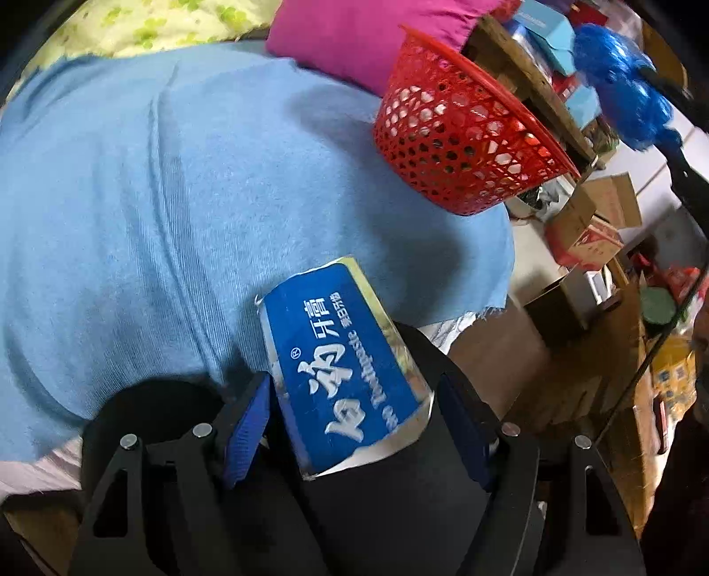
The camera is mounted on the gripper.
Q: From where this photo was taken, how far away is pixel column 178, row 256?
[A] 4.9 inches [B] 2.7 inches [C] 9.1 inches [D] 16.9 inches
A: A
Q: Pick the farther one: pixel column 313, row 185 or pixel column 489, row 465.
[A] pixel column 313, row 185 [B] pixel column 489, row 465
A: A
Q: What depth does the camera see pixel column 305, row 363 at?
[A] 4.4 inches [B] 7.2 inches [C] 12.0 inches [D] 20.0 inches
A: A
